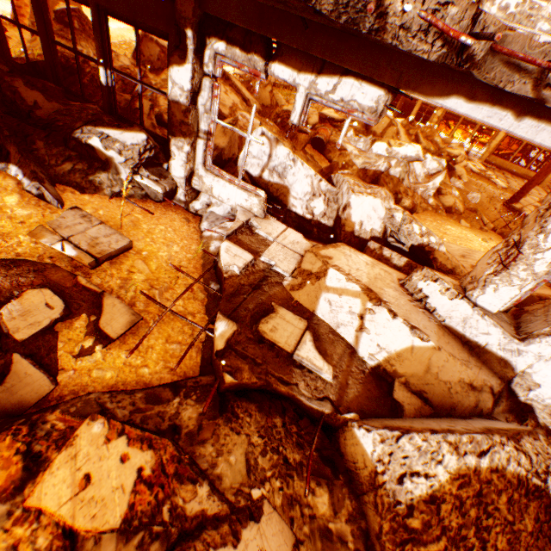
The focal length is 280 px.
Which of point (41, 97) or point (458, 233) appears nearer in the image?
point (41, 97)

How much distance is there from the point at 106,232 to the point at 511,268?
518 cm

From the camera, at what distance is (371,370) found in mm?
3264

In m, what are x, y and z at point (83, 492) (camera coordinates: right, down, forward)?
(-1.31, 1.48, 1.88)

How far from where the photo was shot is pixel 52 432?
2.17 meters

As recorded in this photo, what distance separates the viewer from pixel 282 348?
9.95 feet

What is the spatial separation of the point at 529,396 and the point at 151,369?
4.49 meters

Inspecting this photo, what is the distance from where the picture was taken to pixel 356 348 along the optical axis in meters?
3.35

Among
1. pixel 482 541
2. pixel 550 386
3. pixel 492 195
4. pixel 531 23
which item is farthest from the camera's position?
pixel 492 195

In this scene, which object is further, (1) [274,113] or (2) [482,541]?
(1) [274,113]

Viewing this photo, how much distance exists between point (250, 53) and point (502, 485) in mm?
5078

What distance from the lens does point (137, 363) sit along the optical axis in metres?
3.14

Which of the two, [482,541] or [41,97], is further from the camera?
[41,97]

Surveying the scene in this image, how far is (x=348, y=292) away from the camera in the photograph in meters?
3.73

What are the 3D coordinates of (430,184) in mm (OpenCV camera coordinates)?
(6188, -3637, 11031)

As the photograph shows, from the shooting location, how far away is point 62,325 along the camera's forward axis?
9.84 feet

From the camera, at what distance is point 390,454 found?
2.29 metres

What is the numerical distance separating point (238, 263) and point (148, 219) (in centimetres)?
192

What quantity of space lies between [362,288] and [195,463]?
274 cm

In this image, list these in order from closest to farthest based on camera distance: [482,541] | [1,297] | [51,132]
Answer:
[482,541] < [1,297] < [51,132]

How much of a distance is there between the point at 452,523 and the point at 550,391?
87.1 inches

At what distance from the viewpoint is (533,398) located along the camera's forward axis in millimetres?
3289

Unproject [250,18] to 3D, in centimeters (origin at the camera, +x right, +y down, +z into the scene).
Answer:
(-28, -294, 315)
